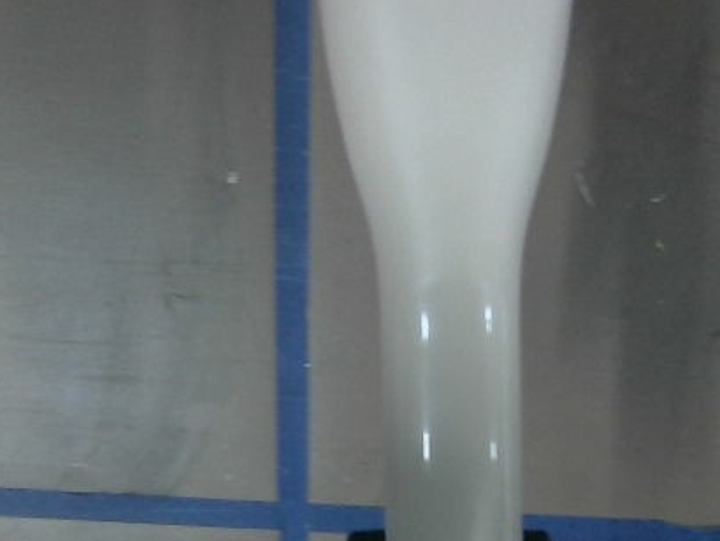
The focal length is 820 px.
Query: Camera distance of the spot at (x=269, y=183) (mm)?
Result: 230 mm
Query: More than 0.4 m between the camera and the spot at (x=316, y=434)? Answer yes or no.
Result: No
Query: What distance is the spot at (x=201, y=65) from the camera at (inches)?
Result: 8.8 in
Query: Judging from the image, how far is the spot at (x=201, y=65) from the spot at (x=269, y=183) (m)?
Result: 0.036 m
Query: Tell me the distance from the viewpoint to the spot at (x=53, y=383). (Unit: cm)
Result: 24.9 cm
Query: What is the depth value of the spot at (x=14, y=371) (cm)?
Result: 24.8 cm
